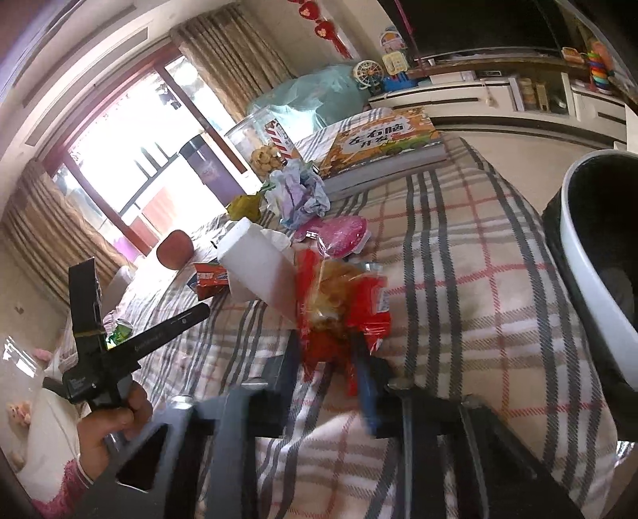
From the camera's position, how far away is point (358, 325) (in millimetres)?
116

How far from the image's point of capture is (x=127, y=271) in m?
1.682

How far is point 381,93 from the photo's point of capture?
1.515 metres

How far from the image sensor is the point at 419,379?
11.4cm

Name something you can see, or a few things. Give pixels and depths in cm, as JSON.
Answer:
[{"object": "picture book", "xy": [382, 140], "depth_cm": 28.2}, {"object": "pink pack", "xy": [339, 236], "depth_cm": 19.5}]

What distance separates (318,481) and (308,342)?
8.0 cm

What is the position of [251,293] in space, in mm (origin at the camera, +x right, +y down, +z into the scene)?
(-69, 18, 223)

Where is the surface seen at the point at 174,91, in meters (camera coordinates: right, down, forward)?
(-1.531, -1.874, 1.634)

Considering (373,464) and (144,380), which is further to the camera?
(144,380)

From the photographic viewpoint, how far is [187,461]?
46mm

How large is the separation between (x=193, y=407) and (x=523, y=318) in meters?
0.145

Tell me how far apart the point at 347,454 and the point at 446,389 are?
0.060m

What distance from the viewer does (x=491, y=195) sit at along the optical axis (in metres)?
0.152

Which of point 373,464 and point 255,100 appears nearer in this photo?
point 373,464

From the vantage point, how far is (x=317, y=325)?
0.377 feet

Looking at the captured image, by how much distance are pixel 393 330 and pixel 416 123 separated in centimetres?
28.6

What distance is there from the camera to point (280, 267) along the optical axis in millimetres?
139

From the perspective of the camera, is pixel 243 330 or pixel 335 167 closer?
pixel 243 330
